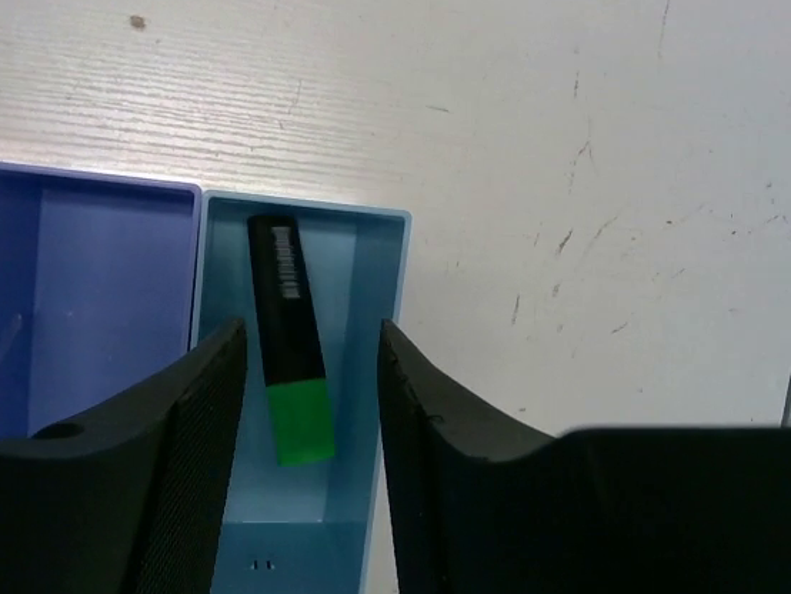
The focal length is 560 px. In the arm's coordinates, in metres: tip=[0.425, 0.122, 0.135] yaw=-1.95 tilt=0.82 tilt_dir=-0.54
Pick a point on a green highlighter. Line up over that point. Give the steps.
Green highlighter: pixel (287, 329)
Going straight down, the gripper lands at: (280, 289)
Gap right in the image ≈ 0.003 m
Gap up in the image ≈ -0.018 m
Image right, in the arm's axes = (cos(yaw), sin(yaw)) = (cos(-1.95), sin(-1.95)) = (-0.370, -0.929)
Image up, in the arm's axes = (-sin(yaw), cos(yaw)) = (0.929, -0.370)
Move = gap right × image right + gap up × image up = 0.003 × (-0.370, -0.929) + (-0.018) × (0.929, -0.370) = (-0.018, 0.004) m
Target = tip + move = (0.425, 0.122) + (-0.018, 0.004) = (0.407, 0.126) m
Length of the move = √((-0.018)² + 0.004²) = 0.018 m
Lined up before the move (within 0.02 m)? 0.018 < 0.02, so yes
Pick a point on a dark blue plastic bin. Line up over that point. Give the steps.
Dark blue plastic bin: pixel (74, 269)
Going straight down, the gripper lands at: (280, 289)
Gap right in the image ≈ -0.089 m
Gap up in the image ≈ 0.008 m
Image right, in the arm's axes = (cos(yaw), sin(yaw)) = (cos(-1.95), sin(-1.95)) = (-0.370, -0.929)
Image up, in the arm's axes = (-sin(yaw), cos(yaw)) = (0.929, -0.370)
Move = gap right × image right + gap up × image up = -0.089 × (-0.370, -0.929) + 0.008 × (0.929, -0.370) = (0.040, 0.080) m
Target = tip + move = (0.425, 0.122) + (0.040, 0.080) = (0.465, 0.202) m
Length of the move = √(0.040² + 0.080²) = 0.089 m
Lined up before the move (within 0.02 m)? 0.089 ≥ 0.02, so no
